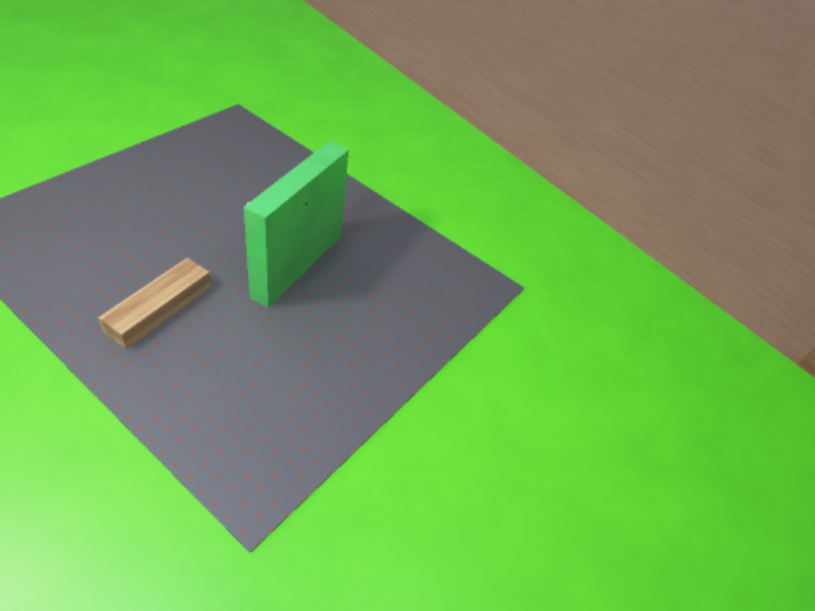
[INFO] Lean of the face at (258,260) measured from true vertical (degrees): 0 deg
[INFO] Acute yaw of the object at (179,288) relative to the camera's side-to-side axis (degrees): 57 deg
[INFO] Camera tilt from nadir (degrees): 43 deg
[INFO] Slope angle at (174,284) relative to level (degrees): 1 deg
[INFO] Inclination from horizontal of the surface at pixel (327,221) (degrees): 90 deg
